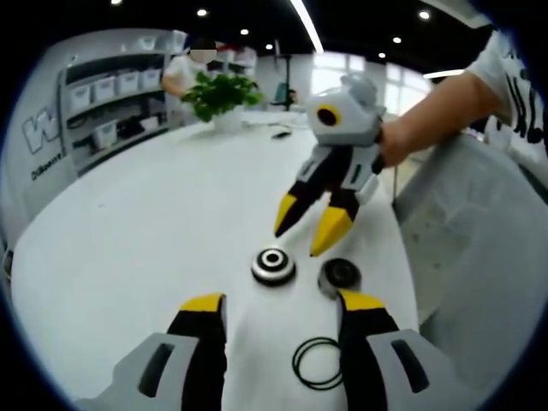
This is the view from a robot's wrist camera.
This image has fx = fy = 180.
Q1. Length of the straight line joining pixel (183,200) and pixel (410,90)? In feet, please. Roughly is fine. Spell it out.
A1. eighteen feet

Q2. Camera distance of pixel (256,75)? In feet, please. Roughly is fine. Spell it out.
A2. twelve feet

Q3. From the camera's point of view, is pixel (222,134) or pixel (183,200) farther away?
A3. pixel (222,134)

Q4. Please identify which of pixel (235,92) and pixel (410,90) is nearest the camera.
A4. pixel (235,92)

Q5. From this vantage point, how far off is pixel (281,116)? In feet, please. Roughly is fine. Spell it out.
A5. four feet

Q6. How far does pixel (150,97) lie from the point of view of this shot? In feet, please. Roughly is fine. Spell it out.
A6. six feet

